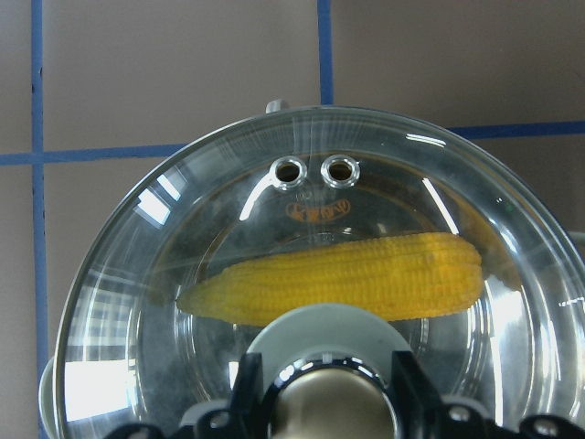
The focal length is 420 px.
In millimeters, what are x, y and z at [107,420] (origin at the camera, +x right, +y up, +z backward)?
(-91, -97, -201)

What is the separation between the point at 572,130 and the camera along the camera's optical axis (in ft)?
1.07

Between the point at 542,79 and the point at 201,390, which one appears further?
the point at 542,79

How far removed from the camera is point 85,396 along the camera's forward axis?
0.644 ft

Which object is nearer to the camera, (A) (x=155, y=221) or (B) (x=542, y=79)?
(A) (x=155, y=221)

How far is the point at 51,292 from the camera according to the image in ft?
1.14

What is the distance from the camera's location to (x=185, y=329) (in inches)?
9.84

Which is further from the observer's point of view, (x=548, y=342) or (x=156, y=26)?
(x=156, y=26)

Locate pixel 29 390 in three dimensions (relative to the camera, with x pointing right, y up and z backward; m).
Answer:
(-0.221, -0.143, -0.345)

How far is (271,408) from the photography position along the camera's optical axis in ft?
0.45

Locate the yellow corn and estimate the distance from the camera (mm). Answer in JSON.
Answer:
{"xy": [347, 275], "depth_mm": 233}

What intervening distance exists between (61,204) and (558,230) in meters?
0.35

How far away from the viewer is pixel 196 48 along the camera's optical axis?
345 millimetres

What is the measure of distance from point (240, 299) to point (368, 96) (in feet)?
0.64

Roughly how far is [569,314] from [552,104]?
0.20 m

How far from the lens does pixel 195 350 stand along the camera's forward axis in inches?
10.06

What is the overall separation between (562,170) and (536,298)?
0.17 metres

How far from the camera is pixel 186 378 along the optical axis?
9.75 inches

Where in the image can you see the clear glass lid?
(164,301)
